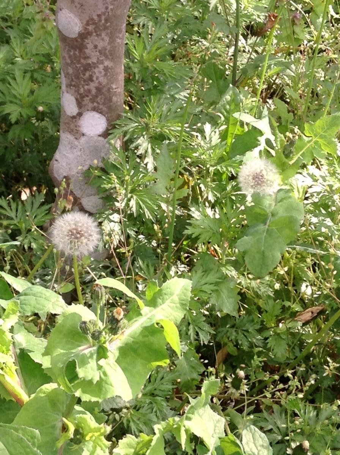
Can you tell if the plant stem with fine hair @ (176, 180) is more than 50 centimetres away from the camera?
yes

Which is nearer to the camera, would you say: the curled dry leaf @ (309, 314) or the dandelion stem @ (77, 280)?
the dandelion stem

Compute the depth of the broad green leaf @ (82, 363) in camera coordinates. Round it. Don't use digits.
fifty-three centimetres

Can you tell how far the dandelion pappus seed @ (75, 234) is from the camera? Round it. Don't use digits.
sixty-eight centimetres

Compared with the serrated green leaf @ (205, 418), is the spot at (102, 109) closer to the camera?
no

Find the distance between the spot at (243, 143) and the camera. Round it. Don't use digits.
seventy-nine centimetres

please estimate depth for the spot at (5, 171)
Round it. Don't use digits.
eighty-nine centimetres

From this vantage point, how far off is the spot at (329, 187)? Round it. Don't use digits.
seventy-eight centimetres

